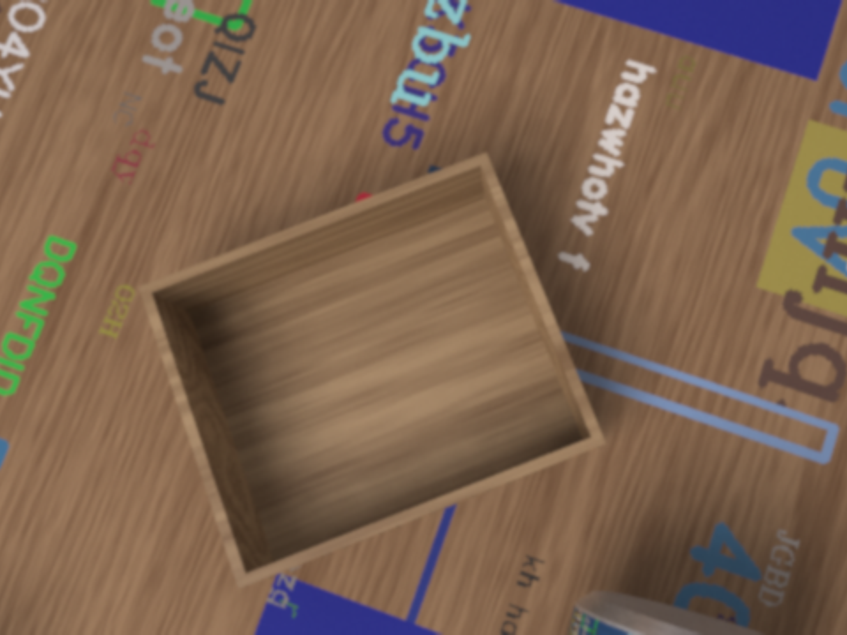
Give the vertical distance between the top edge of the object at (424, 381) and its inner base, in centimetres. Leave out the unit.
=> 3.6
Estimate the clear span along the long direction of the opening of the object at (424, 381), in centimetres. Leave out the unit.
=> 11.0
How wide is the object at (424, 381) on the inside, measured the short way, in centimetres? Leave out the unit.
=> 9.1
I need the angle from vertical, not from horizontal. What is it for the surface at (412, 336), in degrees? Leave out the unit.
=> 90
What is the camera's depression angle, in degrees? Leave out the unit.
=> 79
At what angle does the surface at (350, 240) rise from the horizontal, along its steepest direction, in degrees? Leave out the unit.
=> 89
